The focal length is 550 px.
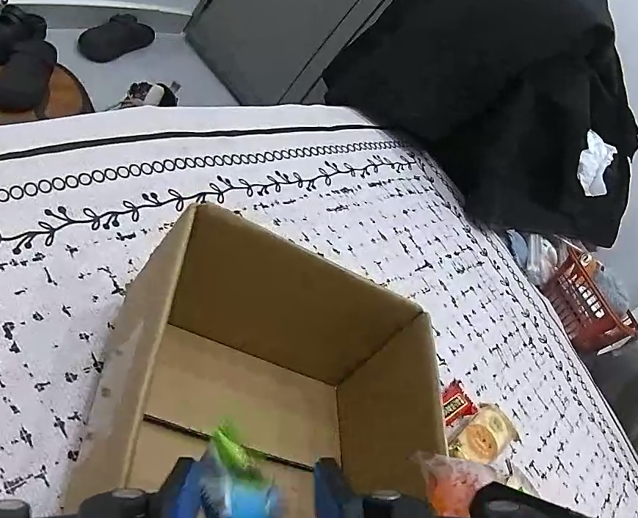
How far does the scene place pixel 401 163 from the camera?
0.658m

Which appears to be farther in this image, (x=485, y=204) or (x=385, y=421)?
(x=485, y=204)

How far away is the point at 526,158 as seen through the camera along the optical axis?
676 mm

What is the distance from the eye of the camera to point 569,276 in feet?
2.345

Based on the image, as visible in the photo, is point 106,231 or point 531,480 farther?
point 531,480

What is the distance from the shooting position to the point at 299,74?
1.400 meters

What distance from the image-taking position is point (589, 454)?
53.2 cm

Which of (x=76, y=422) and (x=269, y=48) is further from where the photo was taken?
(x=269, y=48)

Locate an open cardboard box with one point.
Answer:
(382, 365)

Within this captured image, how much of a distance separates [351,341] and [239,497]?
0.697 ft

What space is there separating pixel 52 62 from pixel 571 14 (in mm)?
1055

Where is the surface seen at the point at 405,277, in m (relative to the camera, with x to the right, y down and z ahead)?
(0.082, 0.017, 0.516)

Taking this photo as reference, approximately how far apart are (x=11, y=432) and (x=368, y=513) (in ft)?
0.704

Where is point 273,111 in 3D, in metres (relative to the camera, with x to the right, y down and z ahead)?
(-0.045, -0.157, 0.564)

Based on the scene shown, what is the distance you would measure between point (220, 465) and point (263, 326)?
194 mm

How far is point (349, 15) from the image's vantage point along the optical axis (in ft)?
4.209

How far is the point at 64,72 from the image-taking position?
3.782 ft

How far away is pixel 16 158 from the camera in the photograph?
0.335 m
